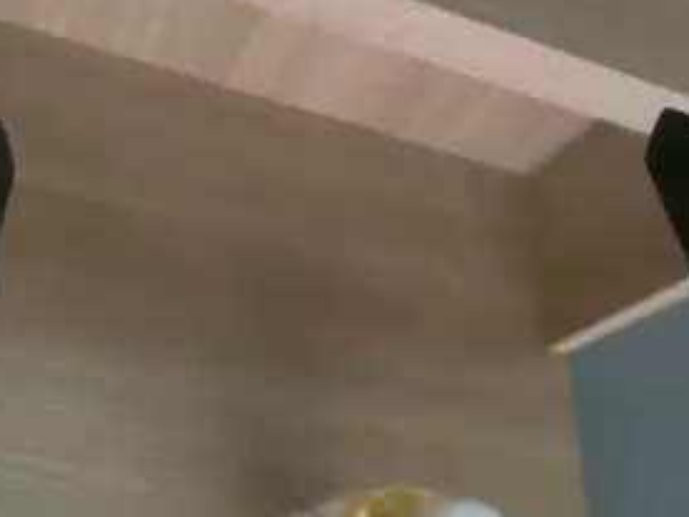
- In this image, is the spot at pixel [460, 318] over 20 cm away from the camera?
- yes
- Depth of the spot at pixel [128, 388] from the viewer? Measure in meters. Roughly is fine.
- about 0.45 m
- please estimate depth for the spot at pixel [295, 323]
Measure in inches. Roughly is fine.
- about 20 in
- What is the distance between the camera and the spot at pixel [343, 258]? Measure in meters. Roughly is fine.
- about 0.55 m
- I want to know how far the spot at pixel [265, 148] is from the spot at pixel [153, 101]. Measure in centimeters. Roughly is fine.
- about 8 cm
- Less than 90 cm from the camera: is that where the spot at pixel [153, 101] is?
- yes
